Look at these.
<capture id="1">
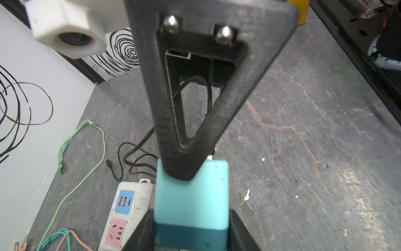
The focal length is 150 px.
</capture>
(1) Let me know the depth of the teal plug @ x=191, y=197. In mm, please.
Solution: 79 mm
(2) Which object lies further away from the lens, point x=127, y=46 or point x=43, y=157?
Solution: Point x=127, y=46
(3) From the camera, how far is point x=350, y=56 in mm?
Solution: 261 mm
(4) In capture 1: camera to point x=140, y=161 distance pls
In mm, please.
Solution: 323 mm
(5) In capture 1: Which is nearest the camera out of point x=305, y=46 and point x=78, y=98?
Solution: Point x=305, y=46
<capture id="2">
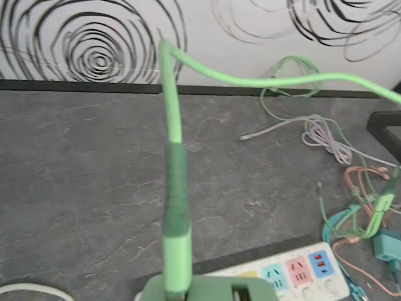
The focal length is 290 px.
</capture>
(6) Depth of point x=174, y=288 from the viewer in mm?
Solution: 72 mm
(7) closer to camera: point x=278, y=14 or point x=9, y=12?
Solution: Point x=9, y=12
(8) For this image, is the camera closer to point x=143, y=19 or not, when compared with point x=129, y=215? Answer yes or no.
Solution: No
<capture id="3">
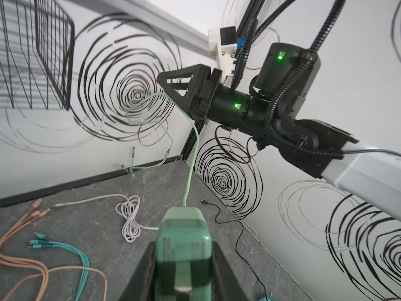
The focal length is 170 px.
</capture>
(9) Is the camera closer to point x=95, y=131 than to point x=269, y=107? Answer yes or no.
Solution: No
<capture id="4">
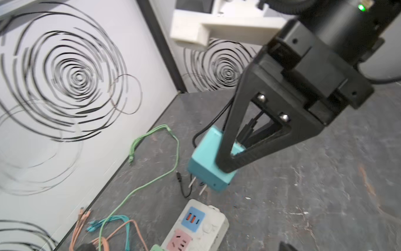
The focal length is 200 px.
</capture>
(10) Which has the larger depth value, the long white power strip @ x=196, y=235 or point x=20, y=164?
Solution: Point x=20, y=164
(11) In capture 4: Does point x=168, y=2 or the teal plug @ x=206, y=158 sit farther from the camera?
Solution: Point x=168, y=2
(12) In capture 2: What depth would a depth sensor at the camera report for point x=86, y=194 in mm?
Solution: 412 mm
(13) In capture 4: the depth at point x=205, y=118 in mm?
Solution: 583 mm
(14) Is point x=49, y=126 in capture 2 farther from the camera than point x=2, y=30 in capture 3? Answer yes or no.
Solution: Yes
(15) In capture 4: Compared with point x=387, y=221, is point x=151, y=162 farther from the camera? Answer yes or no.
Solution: Yes
